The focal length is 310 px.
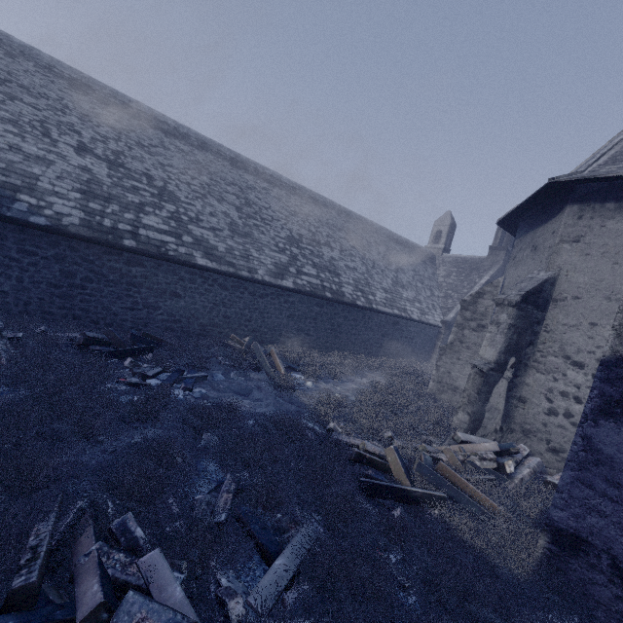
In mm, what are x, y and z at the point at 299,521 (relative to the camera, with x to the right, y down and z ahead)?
(-149, 2573, 3820)

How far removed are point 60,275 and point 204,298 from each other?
397cm

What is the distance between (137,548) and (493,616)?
3.56 meters

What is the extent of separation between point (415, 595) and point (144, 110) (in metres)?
18.2

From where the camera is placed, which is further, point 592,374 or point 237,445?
point 592,374

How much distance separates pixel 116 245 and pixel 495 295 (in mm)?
12431

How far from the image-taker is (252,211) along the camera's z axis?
47.6 feet

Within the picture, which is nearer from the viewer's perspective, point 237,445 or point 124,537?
point 124,537

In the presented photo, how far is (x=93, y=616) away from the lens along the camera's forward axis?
82.5 inches

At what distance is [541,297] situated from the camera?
794 centimetres

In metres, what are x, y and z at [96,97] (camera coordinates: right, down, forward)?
(-8.66, -8.62, 12.56)

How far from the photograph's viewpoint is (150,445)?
14.6 feet

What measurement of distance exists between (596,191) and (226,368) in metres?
10.7

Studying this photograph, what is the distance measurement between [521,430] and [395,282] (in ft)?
40.5

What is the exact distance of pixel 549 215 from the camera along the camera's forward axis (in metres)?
8.98

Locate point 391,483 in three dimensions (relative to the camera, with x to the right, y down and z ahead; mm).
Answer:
(1299, 2779, 5039)

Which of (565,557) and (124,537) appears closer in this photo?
(124,537)

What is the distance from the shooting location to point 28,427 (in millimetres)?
4102

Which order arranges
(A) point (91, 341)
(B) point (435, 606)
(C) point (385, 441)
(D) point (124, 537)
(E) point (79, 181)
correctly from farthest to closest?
(E) point (79, 181), (A) point (91, 341), (C) point (385, 441), (B) point (435, 606), (D) point (124, 537)

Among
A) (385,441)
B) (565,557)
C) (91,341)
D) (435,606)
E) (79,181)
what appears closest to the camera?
(435,606)

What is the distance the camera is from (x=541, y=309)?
7988mm

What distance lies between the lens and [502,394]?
8.09 metres

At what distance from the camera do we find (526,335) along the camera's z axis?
7.99 metres
